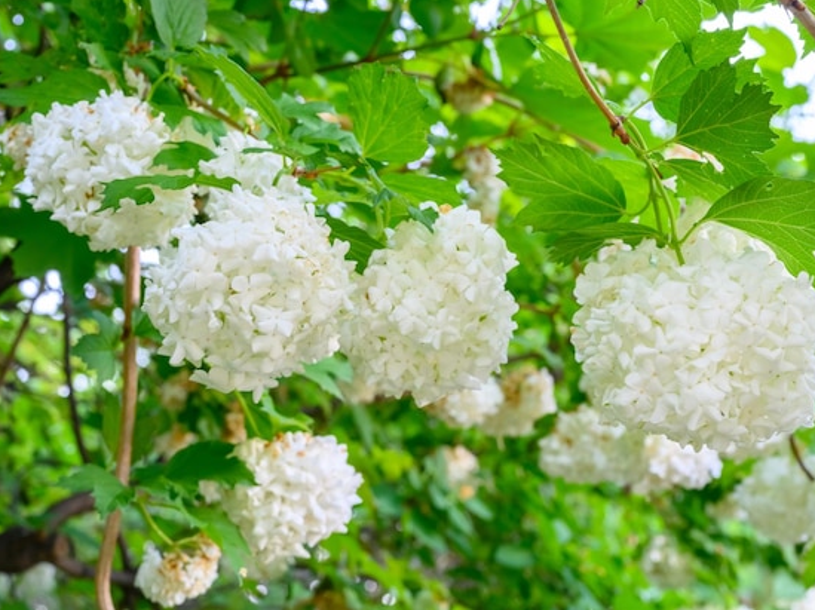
Query: Pixel <420, 6> and the yellowish-green young leaf at <560, 186>: which one is nearer to the camera?
A. the yellowish-green young leaf at <560, 186>
B. pixel <420, 6>
Result: A
Query: The thin twig at <70, 380> further away than the white flower ball at <699, 340>?
A. No
B. Yes
Result: B
Query: Which lies at a shorter distance from the camera: pixel <39, 260> or pixel <377, 327>?
A. pixel <377, 327>
B. pixel <39, 260>
Result: A
